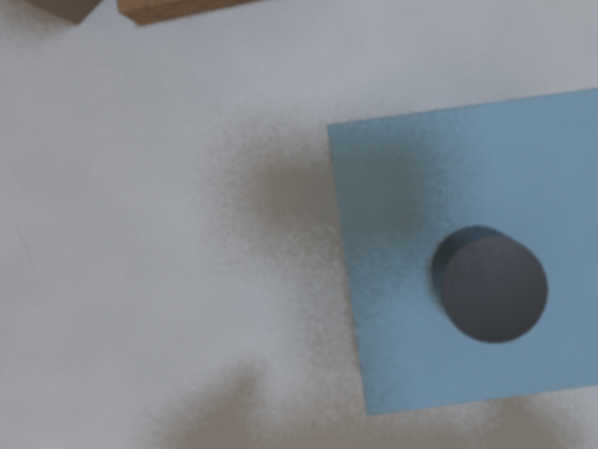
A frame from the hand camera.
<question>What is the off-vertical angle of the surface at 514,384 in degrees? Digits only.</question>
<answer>90</answer>
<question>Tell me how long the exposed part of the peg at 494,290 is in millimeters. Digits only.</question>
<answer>28</answer>
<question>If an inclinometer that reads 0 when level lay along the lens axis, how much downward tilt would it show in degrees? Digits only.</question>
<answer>82</answer>
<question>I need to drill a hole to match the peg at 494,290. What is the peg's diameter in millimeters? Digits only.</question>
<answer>24</answer>
